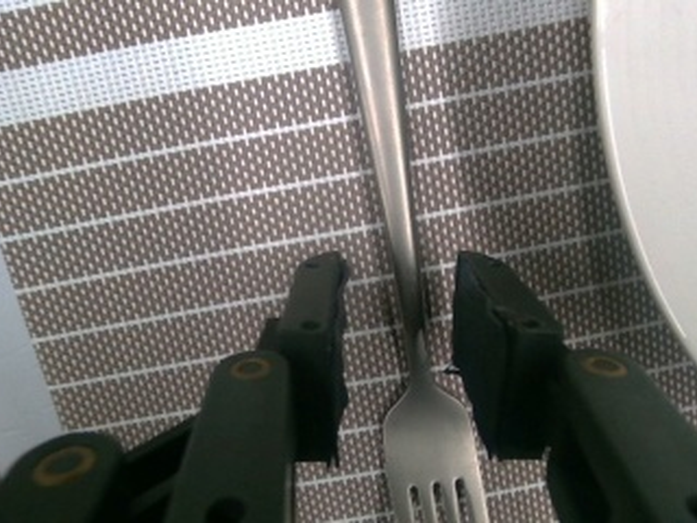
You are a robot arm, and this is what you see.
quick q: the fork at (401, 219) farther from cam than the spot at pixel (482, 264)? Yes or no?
yes
